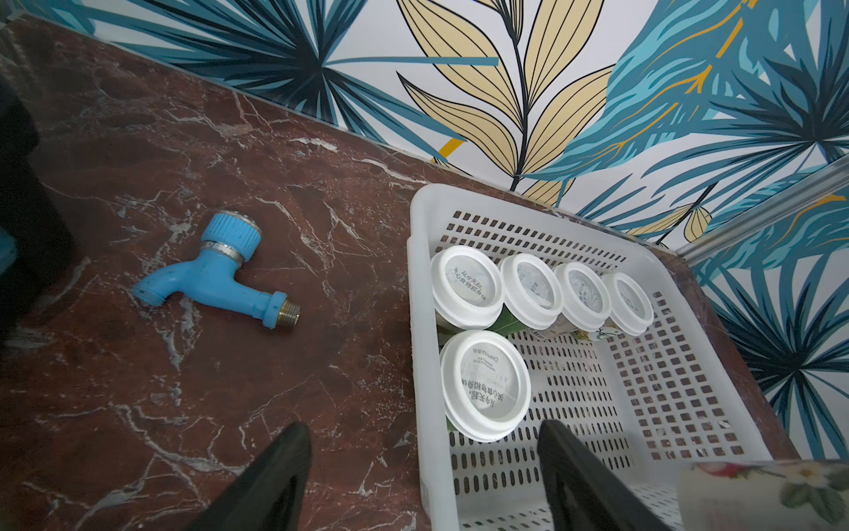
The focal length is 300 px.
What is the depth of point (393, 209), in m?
0.372
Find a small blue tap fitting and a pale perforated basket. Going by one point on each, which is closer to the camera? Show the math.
Small blue tap fitting: pixel (201, 277), depth ≈ 22.0 cm
Pale perforated basket: pixel (644, 395), depth ≈ 35.1 cm
Compare the depths: 22.0 < 35.1
Answer: small blue tap fitting
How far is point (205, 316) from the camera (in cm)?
23.0
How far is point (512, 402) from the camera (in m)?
0.214
